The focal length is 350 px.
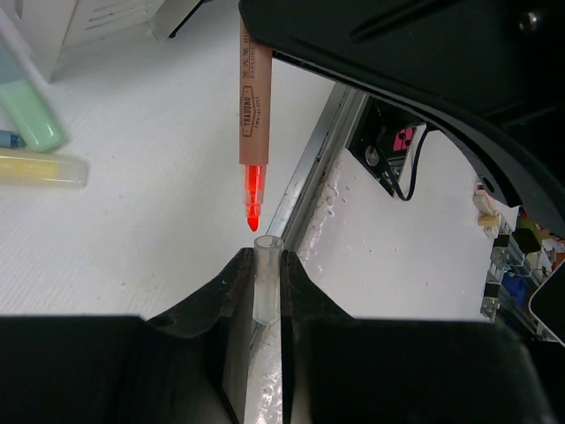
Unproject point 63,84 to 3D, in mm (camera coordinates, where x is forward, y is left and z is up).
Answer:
(256, 162, 100)

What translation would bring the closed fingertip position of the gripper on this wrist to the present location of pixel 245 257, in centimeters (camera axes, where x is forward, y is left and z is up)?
(-1.9, 0.7, 0.2)

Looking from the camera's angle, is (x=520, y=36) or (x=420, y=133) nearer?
(x=520, y=36)

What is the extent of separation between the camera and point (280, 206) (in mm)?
388

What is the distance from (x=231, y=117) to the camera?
13.67 inches

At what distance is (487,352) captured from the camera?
3.2cm

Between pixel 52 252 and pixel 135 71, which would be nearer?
pixel 52 252

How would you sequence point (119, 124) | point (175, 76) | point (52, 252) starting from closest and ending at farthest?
1. point (52, 252)
2. point (119, 124)
3. point (175, 76)

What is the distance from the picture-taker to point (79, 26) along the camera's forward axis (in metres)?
0.216

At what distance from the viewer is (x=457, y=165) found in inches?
25.62

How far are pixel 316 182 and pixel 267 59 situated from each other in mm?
317

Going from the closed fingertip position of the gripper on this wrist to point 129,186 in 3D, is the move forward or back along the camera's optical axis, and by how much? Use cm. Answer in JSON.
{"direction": "forward", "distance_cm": 13.5}

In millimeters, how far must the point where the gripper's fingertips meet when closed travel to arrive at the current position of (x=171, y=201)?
185

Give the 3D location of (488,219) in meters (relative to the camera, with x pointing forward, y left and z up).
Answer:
(0.722, -0.442, -0.004)

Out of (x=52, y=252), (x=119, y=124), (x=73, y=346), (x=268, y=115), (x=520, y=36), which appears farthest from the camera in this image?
(x=119, y=124)

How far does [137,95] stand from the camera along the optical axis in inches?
11.40

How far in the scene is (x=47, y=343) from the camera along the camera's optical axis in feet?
0.106

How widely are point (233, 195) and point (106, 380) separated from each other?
1.052ft

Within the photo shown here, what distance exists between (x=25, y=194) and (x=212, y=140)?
0.158m

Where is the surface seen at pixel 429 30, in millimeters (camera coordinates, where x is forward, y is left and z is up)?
(97, -43, 53)

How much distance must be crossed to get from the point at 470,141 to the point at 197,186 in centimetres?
24.7

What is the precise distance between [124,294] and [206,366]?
26.0 centimetres

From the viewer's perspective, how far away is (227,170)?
34.4 cm

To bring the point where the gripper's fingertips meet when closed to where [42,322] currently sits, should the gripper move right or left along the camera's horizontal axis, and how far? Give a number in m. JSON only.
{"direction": "left", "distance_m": 0.018}

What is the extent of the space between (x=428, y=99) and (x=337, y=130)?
356 millimetres

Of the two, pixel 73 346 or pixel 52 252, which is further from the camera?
pixel 52 252

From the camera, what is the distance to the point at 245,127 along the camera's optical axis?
0.121 metres
